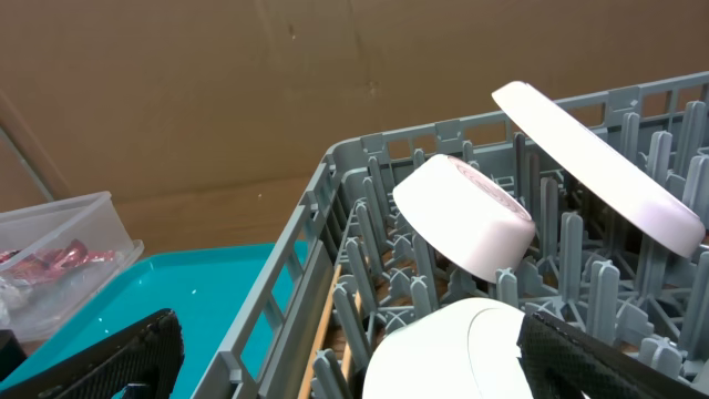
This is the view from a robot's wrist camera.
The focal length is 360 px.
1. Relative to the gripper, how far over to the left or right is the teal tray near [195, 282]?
About 198 millimeters to the left, I think.
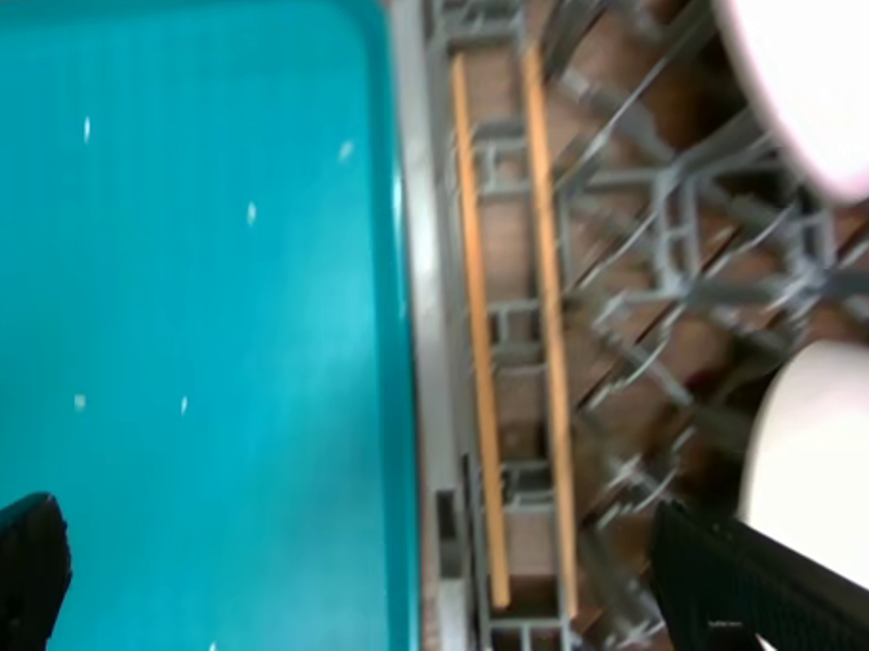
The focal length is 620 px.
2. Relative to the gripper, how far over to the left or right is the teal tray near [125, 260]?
About 121 millimeters to the left, I think.
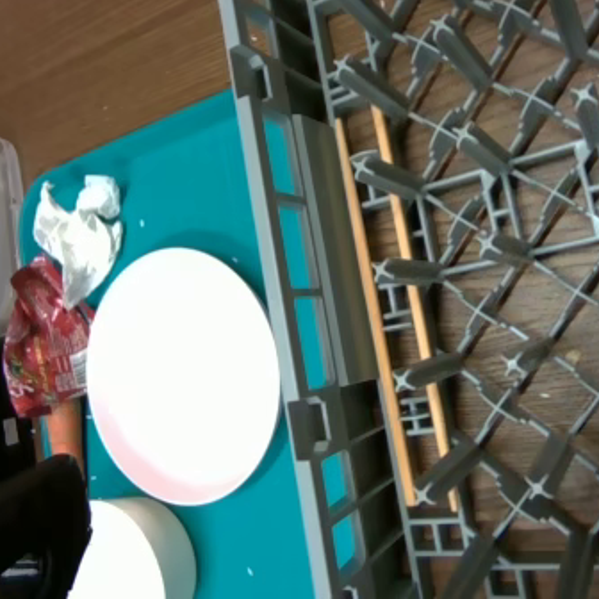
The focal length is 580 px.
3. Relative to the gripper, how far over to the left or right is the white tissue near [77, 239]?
About 229 millimeters to the left, I think.
